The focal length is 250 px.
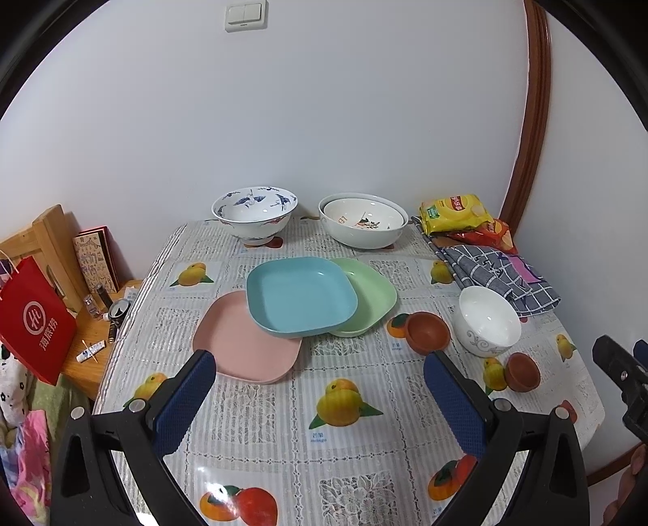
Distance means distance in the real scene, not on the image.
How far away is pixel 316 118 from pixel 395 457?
631 mm

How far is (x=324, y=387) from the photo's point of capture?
290mm

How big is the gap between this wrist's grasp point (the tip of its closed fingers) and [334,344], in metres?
0.218

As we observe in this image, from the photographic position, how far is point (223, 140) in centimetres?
48.2

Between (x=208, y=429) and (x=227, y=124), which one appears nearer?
(x=208, y=429)

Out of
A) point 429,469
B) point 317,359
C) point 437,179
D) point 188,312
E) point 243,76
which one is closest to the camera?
point 429,469

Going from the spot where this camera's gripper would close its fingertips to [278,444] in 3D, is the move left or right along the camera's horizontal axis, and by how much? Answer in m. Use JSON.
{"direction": "left", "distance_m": 0.045}

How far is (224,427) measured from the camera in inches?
9.33

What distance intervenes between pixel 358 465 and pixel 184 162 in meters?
0.678

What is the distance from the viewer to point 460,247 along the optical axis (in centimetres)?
48.2

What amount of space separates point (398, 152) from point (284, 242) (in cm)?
36.3

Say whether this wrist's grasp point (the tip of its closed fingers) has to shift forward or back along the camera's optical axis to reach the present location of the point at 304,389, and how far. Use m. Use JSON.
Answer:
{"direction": "forward", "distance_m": 0.156}

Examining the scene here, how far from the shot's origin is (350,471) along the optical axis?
0.685 ft

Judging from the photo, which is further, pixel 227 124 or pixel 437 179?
pixel 437 179

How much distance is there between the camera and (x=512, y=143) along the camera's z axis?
0.506 metres

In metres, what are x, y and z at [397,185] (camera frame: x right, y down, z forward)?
(0.200, -0.252, 0.597)

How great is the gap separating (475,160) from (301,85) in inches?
20.09

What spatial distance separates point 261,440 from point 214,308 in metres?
0.200

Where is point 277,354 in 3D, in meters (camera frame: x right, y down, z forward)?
(-0.056, 0.094, 0.313)

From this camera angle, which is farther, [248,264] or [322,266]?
[248,264]

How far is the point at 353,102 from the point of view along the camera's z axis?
1.502ft

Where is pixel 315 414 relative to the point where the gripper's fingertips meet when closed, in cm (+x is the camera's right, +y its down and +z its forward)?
(-0.6, 12.0, 13.0)

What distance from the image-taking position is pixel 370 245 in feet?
1.599

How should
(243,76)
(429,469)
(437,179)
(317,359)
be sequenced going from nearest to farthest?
(429,469) → (317,359) → (243,76) → (437,179)

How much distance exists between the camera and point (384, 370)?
0.312 m

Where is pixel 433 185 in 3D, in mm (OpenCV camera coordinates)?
(313, -266, 601)

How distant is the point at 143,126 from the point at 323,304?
61.1cm
